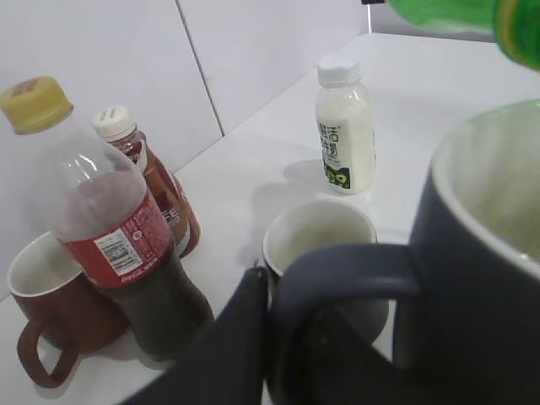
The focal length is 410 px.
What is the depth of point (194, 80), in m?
0.529
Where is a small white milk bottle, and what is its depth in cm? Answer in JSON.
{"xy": [345, 126], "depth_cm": 39.7}
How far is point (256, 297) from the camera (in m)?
0.098
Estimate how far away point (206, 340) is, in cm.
8.0
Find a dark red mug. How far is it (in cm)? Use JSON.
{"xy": [51, 295], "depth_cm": 31.0}
